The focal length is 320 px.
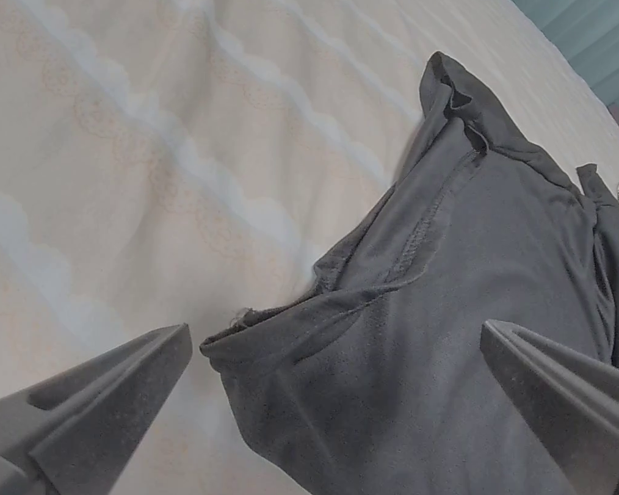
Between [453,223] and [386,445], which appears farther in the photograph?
[453,223]

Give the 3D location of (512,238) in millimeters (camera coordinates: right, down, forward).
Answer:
(158, -1, 221)

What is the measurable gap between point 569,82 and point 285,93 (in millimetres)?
977

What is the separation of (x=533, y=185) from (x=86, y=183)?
35.0 centimetres

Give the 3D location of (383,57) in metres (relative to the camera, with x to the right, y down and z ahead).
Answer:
(0.061, -0.156, 0.226)

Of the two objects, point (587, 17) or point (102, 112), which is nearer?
point (102, 112)

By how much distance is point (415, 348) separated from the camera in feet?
0.50

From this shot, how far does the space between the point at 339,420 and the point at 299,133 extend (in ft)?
0.46

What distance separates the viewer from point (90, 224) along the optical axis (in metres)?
0.11

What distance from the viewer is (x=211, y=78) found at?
0.489 ft

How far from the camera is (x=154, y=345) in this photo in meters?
0.09

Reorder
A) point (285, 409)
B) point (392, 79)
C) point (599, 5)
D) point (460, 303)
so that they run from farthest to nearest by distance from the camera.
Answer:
1. point (599, 5)
2. point (392, 79)
3. point (460, 303)
4. point (285, 409)

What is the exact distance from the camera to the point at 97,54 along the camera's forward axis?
0.12 metres

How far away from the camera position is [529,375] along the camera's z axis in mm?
68

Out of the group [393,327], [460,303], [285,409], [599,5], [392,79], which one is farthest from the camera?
[599,5]

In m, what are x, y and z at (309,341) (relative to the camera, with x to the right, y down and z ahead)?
(0.000, 0.038, 0.129)

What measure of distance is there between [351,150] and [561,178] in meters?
0.30

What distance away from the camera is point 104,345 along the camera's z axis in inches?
4.01

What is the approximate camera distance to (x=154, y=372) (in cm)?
8.3

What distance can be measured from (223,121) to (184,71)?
0.04m

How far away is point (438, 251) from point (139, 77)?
0.619ft

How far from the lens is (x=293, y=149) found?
0.16 metres

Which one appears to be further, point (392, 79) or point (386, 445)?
point (392, 79)
